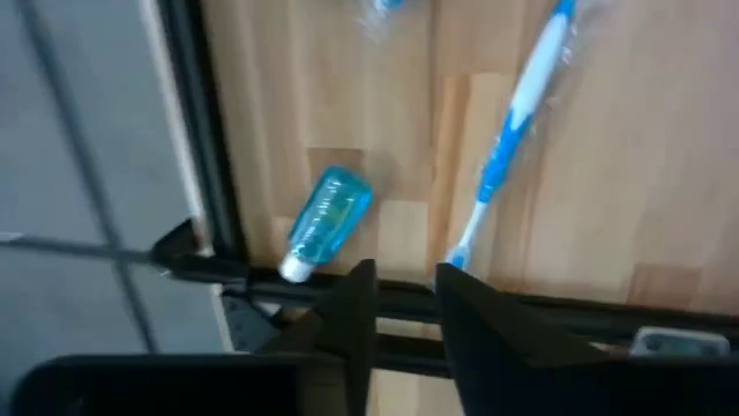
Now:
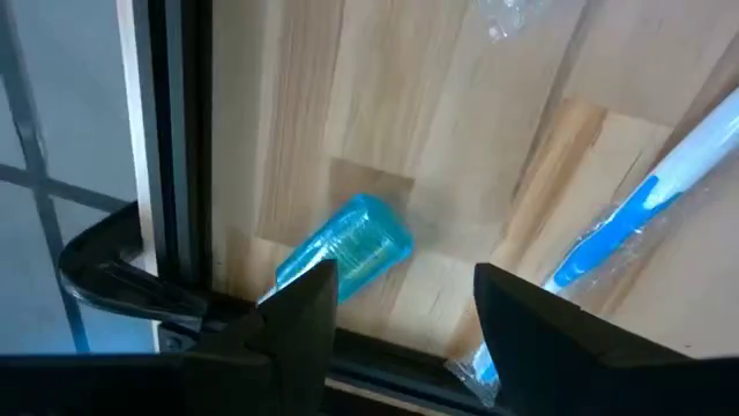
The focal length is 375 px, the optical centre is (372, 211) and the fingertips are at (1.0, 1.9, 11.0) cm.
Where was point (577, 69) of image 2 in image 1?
[441, 54]
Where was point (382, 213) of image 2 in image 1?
[348, 177]
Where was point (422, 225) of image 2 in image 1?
[378, 181]
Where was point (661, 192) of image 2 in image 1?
[518, 118]
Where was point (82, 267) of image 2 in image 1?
[167, 255]
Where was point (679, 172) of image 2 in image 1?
[523, 102]
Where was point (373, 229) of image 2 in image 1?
[344, 188]
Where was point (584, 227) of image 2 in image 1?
[484, 158]
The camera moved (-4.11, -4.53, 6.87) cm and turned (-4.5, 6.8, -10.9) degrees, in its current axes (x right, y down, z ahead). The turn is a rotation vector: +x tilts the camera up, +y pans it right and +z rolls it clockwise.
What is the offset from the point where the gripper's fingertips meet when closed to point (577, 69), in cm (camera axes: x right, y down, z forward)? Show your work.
In image 1: (441, 54)
Lens distortion: small
Corrected for the turn = (441, 54) rotated by (4.5, -6.8, 10.9) degrees = (429, 34)
Shift in x = 429 − 577 = -148 px
Pixels from centre = 429 − 372 = 57 px
Depth = (focal length × move right − pixels from centre × move ahead) ÷ shift = (375 × (-4.11) − 57 × 6.87) ÷ (-148) = (-1541.25 − 391.59) ÷ (-148) = -1932.84 ÷ (-148) = 13.1 cm
Right of the camera = (x − centre x) × depth ÷ focal length = (577 − 372) × 13.1 ÷ 375 = 7.2 cm
Down from the camera = (y − centre y) × depth ÷ focal length = (69 − 211) × 13.1 ÷ 375 = -5.0 cm
From the fingertips = (right, down, depth) − fingertips = (7.2, -5.0, 13.1) − (1.0, 1.9, 11.0) = (6.2, -6.9, 2.1) cm
Would the fingertips close on that exact spot? no
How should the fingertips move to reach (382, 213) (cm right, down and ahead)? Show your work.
In image 1: (348, 177)
Lens distortion: small
Corrected for the turn = (348, 177) rotated by (4.5, -6.8, 10.9) degrees = (312, 138)
Shift in y = 138 − 213 = -75 px
Pixels from centre = 138 − 211 = -73 px
Depth = (focal length × move down − pixels from centre × move ahead) ÷ shift = (375 × (-4.53) − (-73) × 6.87) ÷ (-75) = (-1698.75 − (-501.51)) ÷ (-75) = -1197.24 ÷ (-75) = 16.0 cm
Right of the camera = (x − centre x) × depth ÷ focal length = (382 − 372) × 16.0 ÷ 375 = 0.4 cm
Down from the camera = (y − centre y) × depth ÷ focal length = (213 − 211) × 16.0 ÷ 375 = 0.1 cm
From the fingertips = (right, down, depth) − fingertips = (0.4, 0.1, 16.0) − (1.0, 1.9, 11.0) = (-0.6, -1.8, 5.0) cm
Would the fingertips close on that exact spot? no
